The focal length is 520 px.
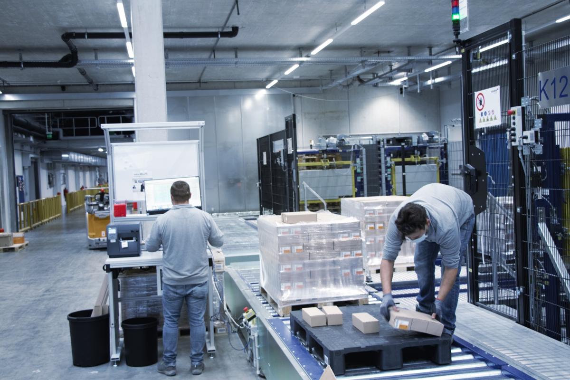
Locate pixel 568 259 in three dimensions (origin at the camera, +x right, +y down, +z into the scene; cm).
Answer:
(275, 68, 509)

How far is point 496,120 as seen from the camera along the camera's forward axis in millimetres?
4844

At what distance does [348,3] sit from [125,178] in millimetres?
7436

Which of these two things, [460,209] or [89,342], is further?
[89,342]

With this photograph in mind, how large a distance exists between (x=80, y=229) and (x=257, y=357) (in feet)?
52.9

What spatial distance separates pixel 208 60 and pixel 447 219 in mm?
11650

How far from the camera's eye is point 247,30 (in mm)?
13406

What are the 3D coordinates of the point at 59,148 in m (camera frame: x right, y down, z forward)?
(-12.26, -2.24, 28.50)

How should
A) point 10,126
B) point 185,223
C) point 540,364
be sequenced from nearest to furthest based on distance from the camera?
point 540,364 → point 185,223 → point 10,126

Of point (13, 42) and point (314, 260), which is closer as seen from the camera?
point (314, 260)

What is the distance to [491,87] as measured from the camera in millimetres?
4871

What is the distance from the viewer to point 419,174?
14.4 meters

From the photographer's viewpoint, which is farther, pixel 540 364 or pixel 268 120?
pixel 268 120

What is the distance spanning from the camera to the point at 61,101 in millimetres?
17594

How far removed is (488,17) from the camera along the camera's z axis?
43.2 feet

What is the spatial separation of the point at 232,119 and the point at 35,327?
13.7m

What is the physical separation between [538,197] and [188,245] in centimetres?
315

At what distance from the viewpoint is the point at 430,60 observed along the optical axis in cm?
1606

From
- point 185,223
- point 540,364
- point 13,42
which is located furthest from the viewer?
point 13,42

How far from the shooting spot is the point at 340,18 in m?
12.8

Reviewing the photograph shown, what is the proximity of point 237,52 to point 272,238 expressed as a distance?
448 inches

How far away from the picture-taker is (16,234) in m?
14.8

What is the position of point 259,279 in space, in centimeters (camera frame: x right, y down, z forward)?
(-35, 121, 709)
